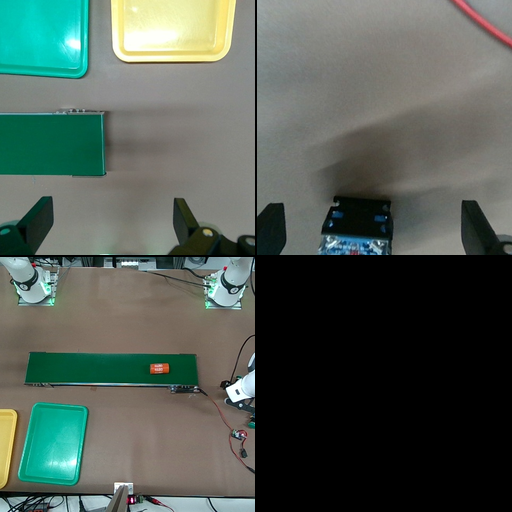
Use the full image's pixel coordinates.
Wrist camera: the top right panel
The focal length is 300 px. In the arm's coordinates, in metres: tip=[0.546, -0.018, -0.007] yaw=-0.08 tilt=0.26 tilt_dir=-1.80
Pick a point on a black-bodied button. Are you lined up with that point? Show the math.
Black-bodied button: pixel (357, 236)
Going straight down, the gripper lands at: (374, 208)
Offset right in the image: about -0.006 m
Offset up in the image: about 0.003 m
Image right, in the arm's axes = (cos(yaw), sin(yaw)) = (cos(-0.08), sin(-0.08)) = (0.997, -0.080)
Image up, in the arm's axes = (-sin(yaw), cos(yaw)) = (0.080, 0.997)
Move = offset right * image right + offset up * image up = -0.006 * (0.997, -0.080) + 0.003 * (0.080, 0.997) = (-0.006, 0.003) m
Goal = tip + move = (0.546, -0.018) + (-0.006, 0.003) = (0.540, -0.015) m
Length of the move = sqrt((-0.006)^2 + 0.003^2) = 0.007 m
Lined up (within 0.02 m)? 0.007 < 0.02, so yes
